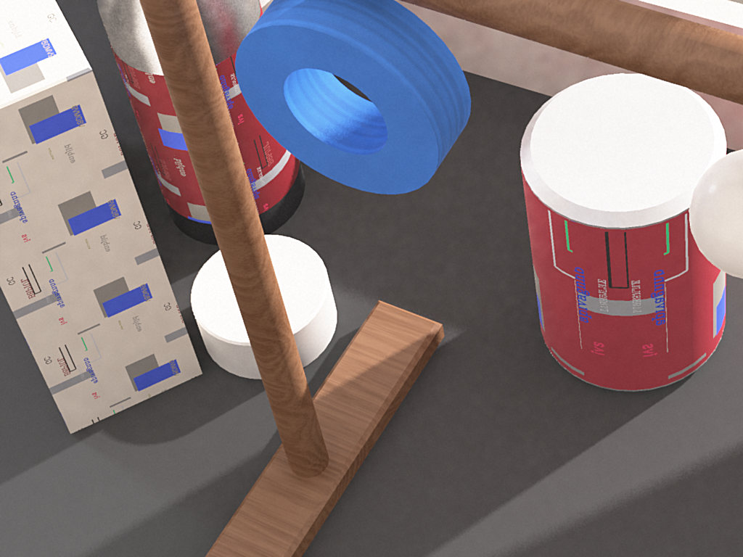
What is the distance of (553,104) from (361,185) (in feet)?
0.622

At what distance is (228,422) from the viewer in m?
0.785

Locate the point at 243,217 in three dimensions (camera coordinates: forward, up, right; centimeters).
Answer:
(62.8, 2.0, -4.1)

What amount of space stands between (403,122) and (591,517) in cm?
27.0

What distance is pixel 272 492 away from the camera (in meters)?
0.748

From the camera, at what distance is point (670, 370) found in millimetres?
755

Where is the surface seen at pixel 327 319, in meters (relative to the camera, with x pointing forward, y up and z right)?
(0.794, -0.017, -0.018)

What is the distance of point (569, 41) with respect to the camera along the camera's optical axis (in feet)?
1.540

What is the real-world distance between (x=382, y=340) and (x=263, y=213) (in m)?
0.087

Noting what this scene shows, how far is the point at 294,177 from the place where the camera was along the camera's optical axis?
839 mm

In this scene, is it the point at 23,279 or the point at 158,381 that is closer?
the point at 23,279

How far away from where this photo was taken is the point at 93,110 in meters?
0.674

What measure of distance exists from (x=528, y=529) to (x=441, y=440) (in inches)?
2.11

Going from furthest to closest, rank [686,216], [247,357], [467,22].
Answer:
[467,22] > [247,357] > [686,216]

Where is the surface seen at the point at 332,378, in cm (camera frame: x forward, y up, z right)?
(77.7, -4.0, -1.5)

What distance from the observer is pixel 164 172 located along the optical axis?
2.682 feet

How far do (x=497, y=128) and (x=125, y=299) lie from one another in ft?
0.664

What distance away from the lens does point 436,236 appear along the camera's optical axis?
32.66 inches

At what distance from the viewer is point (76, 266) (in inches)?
28.52

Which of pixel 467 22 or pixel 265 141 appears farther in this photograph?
pixel 467 22

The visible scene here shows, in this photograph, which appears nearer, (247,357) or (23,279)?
(23,279)

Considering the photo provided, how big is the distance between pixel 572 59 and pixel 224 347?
0.199 metres

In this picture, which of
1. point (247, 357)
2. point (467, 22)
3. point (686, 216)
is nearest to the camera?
point (686, 216)
